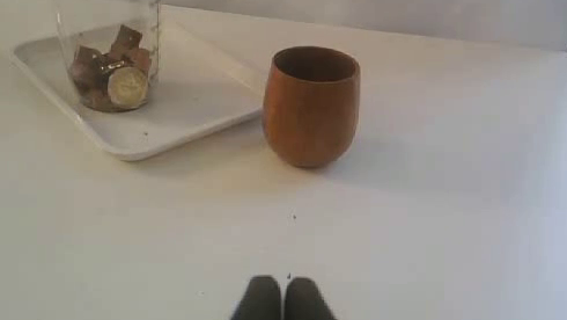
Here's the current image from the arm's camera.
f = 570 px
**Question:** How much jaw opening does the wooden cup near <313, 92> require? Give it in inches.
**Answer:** Close to 2.8in.

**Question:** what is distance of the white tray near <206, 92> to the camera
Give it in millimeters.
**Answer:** About 539mm from the camera.

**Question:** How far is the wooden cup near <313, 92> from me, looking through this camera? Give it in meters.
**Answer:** Approximately 0.395m.

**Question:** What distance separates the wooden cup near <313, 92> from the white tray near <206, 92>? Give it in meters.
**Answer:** The distance is about 0.172m.

